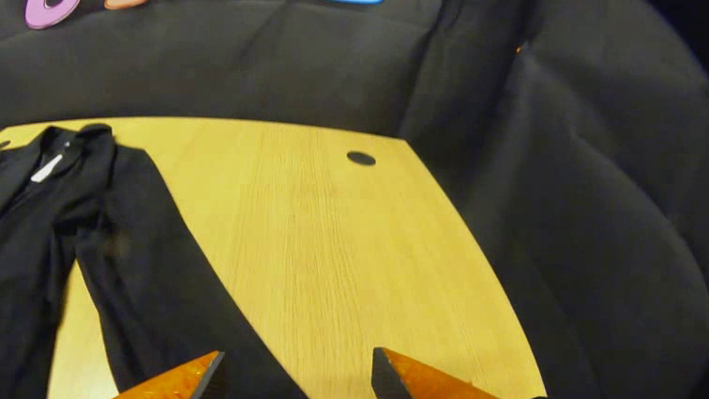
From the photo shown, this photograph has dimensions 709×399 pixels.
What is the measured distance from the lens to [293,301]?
0.253 meters

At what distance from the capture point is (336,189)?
0.439 metres

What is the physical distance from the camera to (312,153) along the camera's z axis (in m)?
0.532

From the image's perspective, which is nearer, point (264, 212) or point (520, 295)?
point (264, 212)

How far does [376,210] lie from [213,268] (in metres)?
0.228

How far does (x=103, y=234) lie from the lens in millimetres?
265

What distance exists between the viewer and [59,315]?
0.166 metres

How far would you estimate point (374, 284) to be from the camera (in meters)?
0.297

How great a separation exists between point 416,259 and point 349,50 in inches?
21.31

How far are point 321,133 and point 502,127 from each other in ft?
1.623

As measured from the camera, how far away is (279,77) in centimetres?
64.4

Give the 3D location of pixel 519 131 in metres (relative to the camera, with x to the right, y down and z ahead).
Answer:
(0.430, -0.213, 0.707)

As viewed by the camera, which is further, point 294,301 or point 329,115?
point 329,115

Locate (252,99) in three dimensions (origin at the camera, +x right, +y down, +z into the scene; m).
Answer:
(-0.222, -0.275, 0.665)

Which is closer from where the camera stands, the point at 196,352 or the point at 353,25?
the point at 196,352

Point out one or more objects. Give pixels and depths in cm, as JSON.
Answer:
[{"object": "desk", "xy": [319, 259], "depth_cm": 30.7}]

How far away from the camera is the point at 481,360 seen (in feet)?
0.830

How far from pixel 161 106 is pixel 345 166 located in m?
0.500
